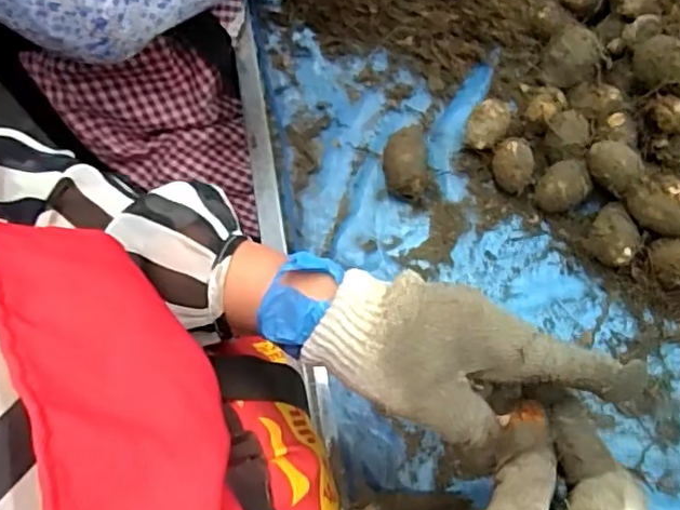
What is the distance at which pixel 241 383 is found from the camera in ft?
1.216

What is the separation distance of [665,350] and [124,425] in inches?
15.76

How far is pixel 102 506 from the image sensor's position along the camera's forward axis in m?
0.205

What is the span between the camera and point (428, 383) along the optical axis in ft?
0.988

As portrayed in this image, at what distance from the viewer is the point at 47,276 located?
25.3 cm

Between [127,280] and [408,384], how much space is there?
13.4cm

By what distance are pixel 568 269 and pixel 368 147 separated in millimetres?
207

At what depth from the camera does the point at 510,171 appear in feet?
1.677

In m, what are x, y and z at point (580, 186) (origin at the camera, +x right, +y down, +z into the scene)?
(0.197, -0.055, 0.491)

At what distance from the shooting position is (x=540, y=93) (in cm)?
52.2

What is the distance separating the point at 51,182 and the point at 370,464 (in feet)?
0.903

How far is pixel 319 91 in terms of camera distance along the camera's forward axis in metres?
0.603

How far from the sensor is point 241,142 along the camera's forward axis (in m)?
0.647

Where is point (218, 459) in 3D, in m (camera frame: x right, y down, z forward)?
(-0.046, 0.081, 0.254)

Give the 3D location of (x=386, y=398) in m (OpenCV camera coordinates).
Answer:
(0.025, 0.072, 0.308)

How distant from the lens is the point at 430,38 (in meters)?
0.595
